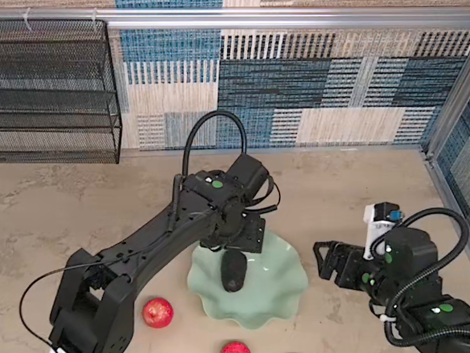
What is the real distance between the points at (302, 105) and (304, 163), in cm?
14.4
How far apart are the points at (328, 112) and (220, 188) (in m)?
0.617
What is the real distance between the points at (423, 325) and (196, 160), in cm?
72.2
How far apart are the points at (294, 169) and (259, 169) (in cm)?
45.4
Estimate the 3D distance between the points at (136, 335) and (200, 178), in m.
0.383
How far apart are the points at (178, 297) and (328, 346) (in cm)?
30.3
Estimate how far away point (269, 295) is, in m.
0.971
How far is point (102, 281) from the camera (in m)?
0.600
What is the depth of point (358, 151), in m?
1.260
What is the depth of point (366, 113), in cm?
119.8
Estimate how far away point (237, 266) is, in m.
0.979
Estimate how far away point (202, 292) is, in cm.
96.0
